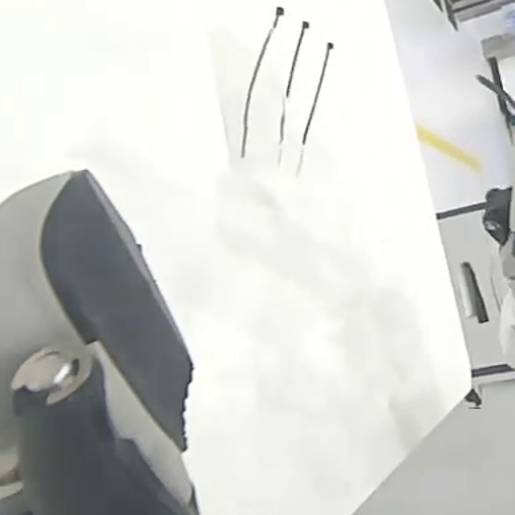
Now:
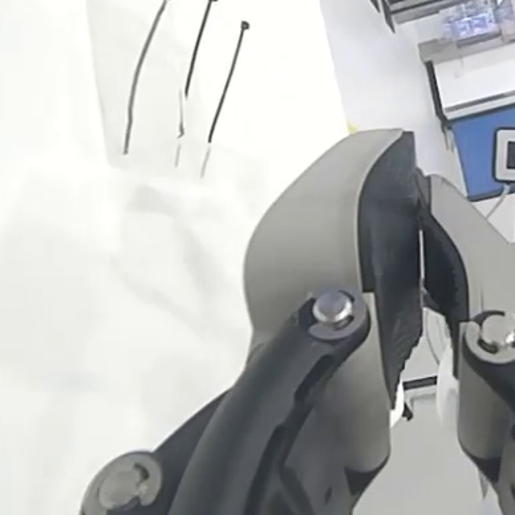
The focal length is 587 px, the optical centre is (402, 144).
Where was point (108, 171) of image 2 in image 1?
[230, 174]
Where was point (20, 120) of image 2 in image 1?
[170, 134]
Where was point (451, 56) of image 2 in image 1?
out of view
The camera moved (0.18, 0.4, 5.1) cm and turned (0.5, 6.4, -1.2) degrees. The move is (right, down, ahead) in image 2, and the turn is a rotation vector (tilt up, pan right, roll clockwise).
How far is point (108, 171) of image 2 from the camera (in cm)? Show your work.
Same point in image 1: (230, 174)
Lens distortion: small
Corrected for the turn = (230, 174) rotated by (-0.5, -6.4, 1.2) degrees = (155, 176)
Shift in x = 155 - 108 = 47 px
Pixels from centre = 155 - 402 = -247 px
Depth = (focal length * move right - pixels from centre * move ahead) / shift = (587 * 0.18 - (-247) * 5.1) / 47 = (105.66 - (-1259.7)) / 47 = 1365.36 / 47 = 29.1 cm
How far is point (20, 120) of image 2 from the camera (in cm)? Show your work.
Same point in image 1: (170, 134)
Lens distortion: small
Corrected for the turn = (170, 134) rotated by (-0.5, -6.4, 1.2) degrees = (91, 133)
Shift in x = 91 - 20 = 71 px
Pixels from centre = 91 - 402 = -311 px
Depth = (focal length * move right - pixels from centre * move ahead) / shift = (587 * 0.18 - (-311) * 5.1) / 71 = (105.66 - (-1586.1)) / 71 = 1691.76 / 71 = 23.8 cm
